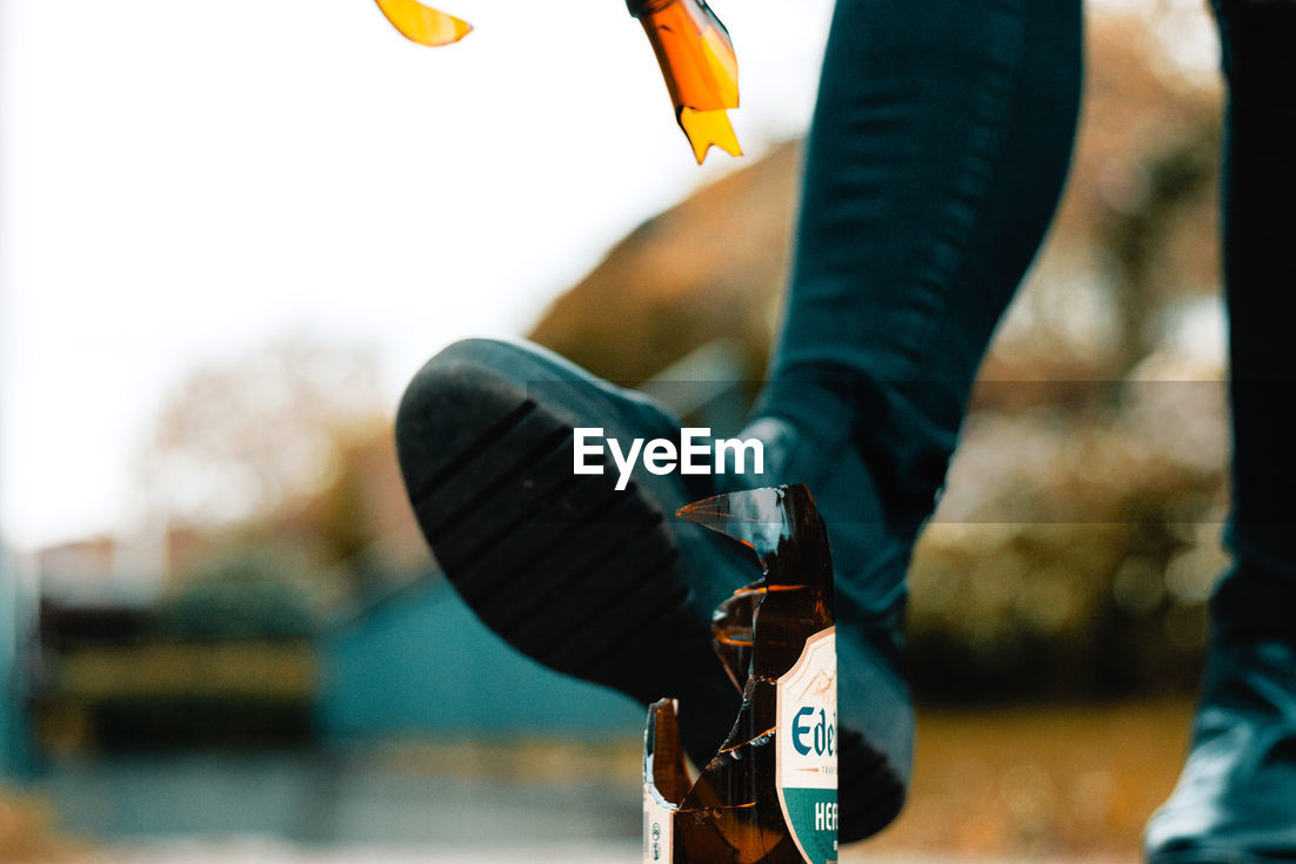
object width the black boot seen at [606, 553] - 0.11 metres
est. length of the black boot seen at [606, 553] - 0.25 metres
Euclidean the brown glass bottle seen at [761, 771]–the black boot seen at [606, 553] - 0.14 metres
